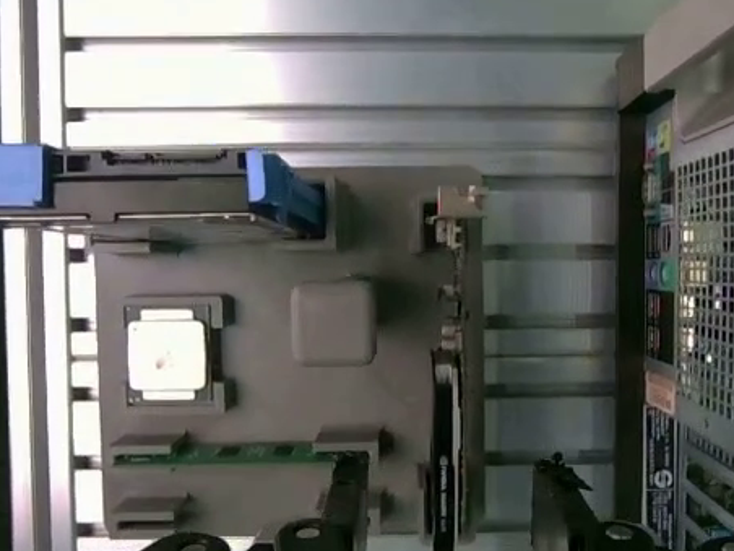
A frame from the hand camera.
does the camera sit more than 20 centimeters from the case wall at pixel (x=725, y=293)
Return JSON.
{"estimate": true}
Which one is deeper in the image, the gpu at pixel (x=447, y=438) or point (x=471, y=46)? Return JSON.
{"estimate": "point (x=471, y=46)"}
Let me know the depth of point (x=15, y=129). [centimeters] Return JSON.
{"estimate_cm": 38.0}
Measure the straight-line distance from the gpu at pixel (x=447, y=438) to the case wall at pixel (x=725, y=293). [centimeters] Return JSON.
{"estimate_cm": 13.5}
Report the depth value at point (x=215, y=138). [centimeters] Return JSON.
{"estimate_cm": 37.5}
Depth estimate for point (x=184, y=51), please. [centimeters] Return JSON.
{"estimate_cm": 37.6}
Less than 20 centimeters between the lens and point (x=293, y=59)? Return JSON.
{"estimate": false}
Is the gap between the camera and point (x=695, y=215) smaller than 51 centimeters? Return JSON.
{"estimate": true}
